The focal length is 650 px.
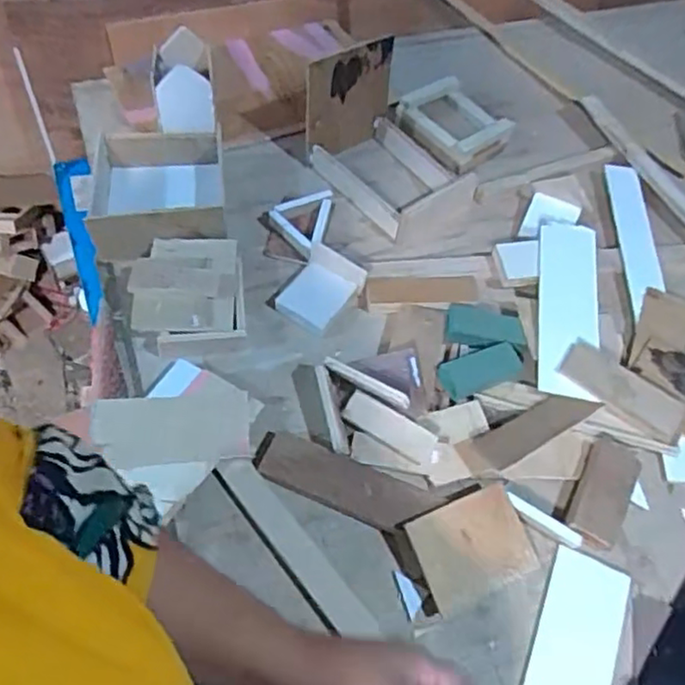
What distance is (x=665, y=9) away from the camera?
42.64 inches

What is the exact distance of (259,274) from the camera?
72.3cm

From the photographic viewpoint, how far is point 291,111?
853 mm

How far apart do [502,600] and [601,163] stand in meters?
0.580

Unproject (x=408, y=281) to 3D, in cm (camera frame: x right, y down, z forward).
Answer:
(7.3, -6.7, 71.3)

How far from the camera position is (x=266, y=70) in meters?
0.893

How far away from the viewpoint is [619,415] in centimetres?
62.8

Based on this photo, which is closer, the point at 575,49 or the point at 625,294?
the point at 625,294

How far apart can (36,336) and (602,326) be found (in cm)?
120.7

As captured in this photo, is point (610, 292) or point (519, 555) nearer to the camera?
point (519, 555)

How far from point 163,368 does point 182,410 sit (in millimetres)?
63

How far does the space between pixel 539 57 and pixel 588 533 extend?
0.748 m

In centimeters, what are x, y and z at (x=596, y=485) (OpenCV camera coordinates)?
(23.2, 13.1, 59.2)

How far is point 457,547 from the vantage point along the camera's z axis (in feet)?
1.804

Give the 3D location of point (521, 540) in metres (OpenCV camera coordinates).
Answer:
(0.154, 0.171, 0.557)

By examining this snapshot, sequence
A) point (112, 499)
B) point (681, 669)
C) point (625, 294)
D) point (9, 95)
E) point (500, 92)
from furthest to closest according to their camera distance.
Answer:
point (9, 95) → point (500, 92) → point (625, 294) → point (681, 669) → point (112, 499)

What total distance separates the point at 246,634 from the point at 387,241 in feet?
1.613

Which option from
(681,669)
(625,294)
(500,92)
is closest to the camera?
(681,669)

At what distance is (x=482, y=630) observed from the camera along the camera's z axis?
20.79 inches

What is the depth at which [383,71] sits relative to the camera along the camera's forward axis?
0.768m

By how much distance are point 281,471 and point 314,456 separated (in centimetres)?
3.2

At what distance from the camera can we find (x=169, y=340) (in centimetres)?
63.7
